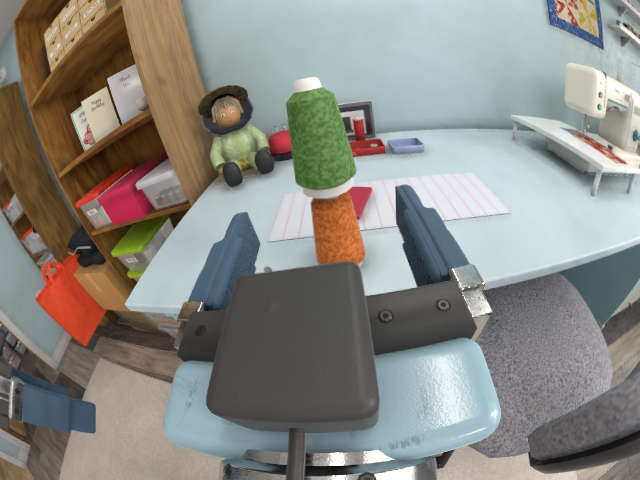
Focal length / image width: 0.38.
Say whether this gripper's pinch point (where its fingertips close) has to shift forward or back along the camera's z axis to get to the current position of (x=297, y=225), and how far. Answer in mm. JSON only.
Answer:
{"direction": "forward", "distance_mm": 255}

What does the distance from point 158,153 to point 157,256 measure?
0.629 metres

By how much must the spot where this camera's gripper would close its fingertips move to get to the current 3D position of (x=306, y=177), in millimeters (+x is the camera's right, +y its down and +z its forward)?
(-15, -44, 70)

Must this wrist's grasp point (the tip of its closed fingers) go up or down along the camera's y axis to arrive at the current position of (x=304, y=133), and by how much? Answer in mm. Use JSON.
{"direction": "up", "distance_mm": 78}

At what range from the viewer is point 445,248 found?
94mm

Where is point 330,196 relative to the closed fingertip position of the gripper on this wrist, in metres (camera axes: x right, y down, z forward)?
(0.008, -0.027, 0.081)

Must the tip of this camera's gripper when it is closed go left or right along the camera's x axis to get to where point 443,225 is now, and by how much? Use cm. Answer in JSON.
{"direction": "right", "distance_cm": 5.7}

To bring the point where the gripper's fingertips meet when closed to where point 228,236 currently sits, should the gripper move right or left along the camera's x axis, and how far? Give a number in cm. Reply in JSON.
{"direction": "left", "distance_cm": 5.4}

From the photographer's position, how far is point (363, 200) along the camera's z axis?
0.415 meters

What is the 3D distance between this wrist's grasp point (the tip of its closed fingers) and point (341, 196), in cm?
11.0

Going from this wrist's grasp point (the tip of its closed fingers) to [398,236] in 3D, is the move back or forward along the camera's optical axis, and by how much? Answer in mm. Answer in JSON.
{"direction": "forward", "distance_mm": 189}

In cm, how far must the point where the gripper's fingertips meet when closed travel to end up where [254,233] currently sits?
4.7

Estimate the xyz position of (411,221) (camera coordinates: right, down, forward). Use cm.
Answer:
(4.5, -0.9, 11.4)

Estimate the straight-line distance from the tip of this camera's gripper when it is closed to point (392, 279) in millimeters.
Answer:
169

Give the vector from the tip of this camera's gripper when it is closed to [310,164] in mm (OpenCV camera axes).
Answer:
(-11, -54, 60)

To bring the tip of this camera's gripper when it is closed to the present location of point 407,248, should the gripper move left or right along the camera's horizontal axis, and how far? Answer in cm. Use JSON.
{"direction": "right", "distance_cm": 4.7}

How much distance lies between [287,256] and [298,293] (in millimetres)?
312

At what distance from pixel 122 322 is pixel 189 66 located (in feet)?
5.642

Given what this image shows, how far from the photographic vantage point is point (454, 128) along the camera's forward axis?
2.427 ft

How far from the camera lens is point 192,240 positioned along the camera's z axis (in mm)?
454
